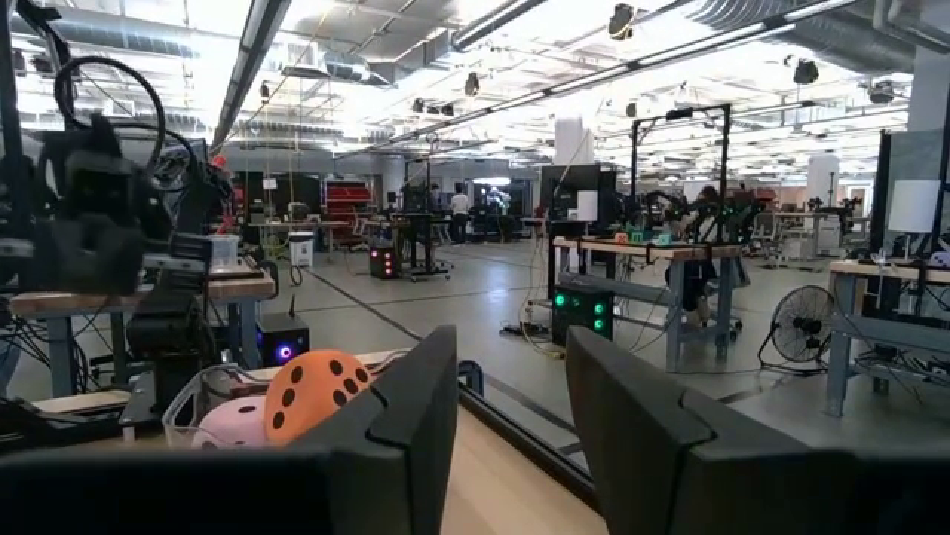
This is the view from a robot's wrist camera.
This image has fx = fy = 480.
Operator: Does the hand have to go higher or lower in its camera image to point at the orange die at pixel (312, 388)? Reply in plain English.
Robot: To be aimed dead at the orange die at pixel (312, 388), I should move in my camera view down.
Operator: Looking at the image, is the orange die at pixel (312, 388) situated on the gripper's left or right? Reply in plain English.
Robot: The orange die at pixel (312, 388) is positioned to the gripper's left.
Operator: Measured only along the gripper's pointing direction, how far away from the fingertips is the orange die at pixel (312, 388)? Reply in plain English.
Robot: Looking down the gripper's axis, the fingertips are behind the orange die at pixel (312, 388) by 279mm.
